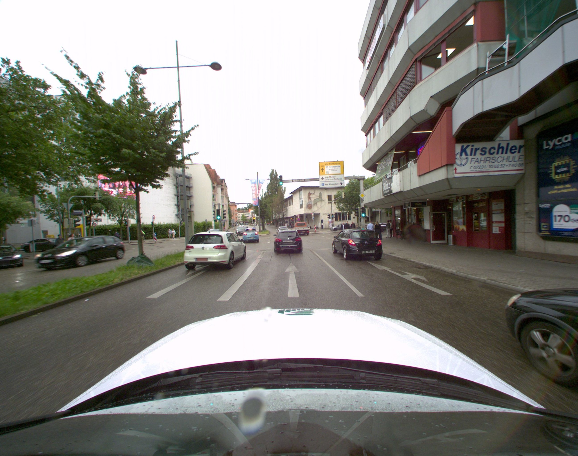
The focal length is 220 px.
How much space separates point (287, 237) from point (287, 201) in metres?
62.5

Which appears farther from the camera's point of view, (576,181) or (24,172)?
(24,172)

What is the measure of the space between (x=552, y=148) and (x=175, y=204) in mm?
71133

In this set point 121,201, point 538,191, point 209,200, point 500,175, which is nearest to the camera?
point 538,191

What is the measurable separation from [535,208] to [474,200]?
4.11 metres

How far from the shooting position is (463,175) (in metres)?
8.33

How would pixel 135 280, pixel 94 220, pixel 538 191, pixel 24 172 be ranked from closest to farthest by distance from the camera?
pixel 135 280, pixel 538 191, pixel 24 172, pixel 94 220

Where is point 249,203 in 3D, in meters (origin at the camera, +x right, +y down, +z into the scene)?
(-7.56, -3.92, 37.23)

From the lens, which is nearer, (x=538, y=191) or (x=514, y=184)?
(x=538, y=191)

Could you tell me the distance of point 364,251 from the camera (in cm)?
950

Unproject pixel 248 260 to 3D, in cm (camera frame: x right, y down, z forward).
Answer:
(-222, 163, 1067)

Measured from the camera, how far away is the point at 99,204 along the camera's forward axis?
1005 inches

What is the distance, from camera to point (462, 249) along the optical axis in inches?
439

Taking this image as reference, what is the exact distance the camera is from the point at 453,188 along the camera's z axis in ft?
28.8

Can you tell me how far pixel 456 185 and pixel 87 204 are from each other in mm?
35632

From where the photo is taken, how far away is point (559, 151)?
7010 millimetres

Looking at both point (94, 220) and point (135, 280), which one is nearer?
point (135, 280)

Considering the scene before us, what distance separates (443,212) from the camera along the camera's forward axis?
47.8 ft

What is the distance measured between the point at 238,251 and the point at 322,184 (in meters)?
11.1

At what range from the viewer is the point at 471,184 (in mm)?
8644

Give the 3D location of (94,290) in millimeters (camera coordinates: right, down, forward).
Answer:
(-4844, 1529, 5287)

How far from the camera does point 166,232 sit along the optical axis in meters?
38.8

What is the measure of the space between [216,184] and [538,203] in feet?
243
